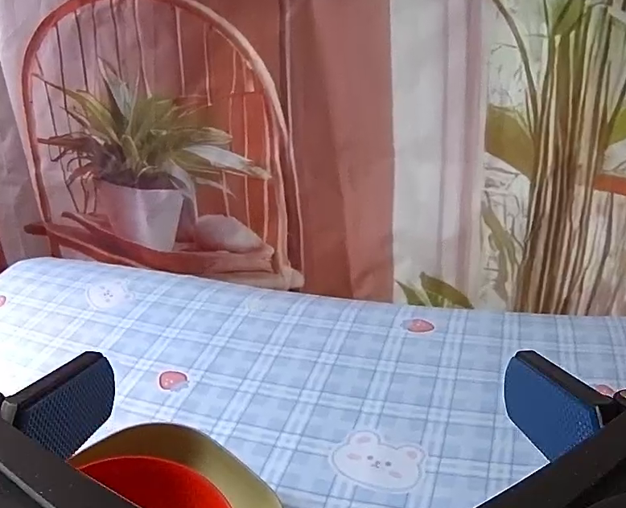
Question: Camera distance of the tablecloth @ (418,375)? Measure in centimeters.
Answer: 50.8 cm.

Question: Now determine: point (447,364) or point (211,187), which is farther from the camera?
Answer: Point (211,187).

